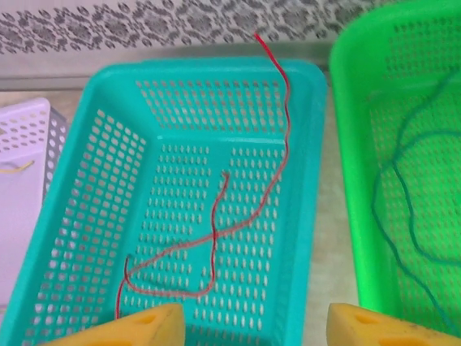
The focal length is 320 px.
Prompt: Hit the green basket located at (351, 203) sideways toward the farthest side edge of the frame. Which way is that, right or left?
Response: left

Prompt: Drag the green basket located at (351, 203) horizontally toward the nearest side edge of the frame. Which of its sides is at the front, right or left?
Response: right

